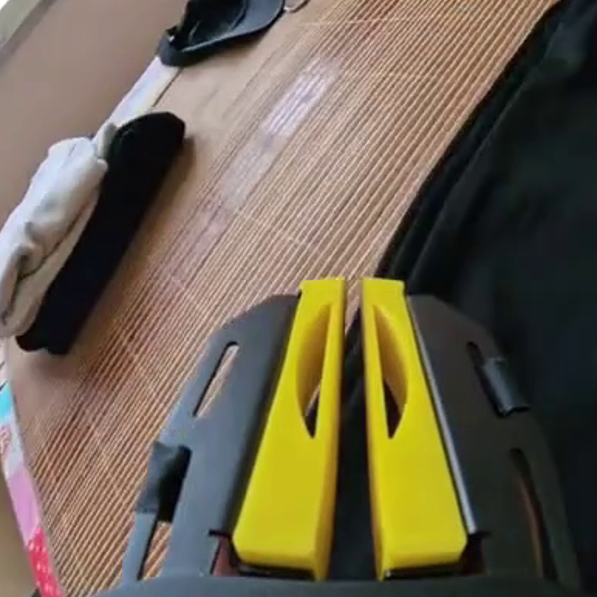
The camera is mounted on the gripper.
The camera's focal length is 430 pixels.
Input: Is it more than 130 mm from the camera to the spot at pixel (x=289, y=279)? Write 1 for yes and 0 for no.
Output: 1
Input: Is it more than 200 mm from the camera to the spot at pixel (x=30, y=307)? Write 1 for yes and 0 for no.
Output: 1
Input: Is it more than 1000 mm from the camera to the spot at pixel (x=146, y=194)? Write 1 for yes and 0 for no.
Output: 0
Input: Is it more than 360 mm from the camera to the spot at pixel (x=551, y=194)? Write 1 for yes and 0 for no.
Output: 0
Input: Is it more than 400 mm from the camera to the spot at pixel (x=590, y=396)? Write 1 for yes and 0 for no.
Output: 0
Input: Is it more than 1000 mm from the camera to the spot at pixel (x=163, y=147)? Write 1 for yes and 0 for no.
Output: 0
